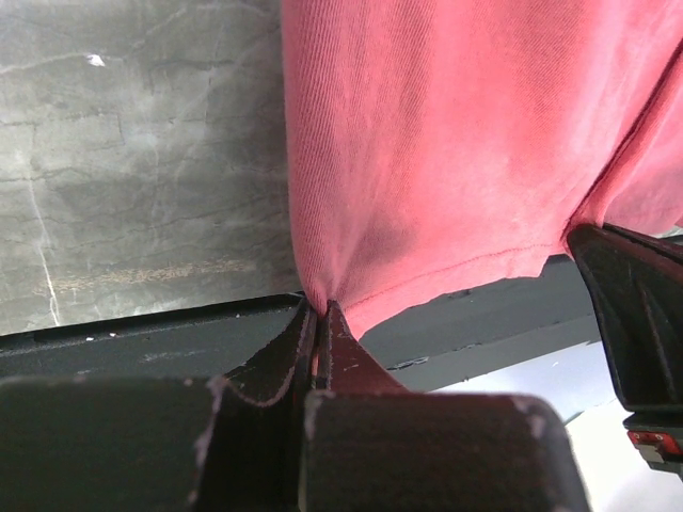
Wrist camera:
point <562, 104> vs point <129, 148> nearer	point <129, 148>
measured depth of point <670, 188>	20 centimeters
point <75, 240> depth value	11 centimeters
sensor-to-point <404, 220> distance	14 centimeters
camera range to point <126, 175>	10 centimeters
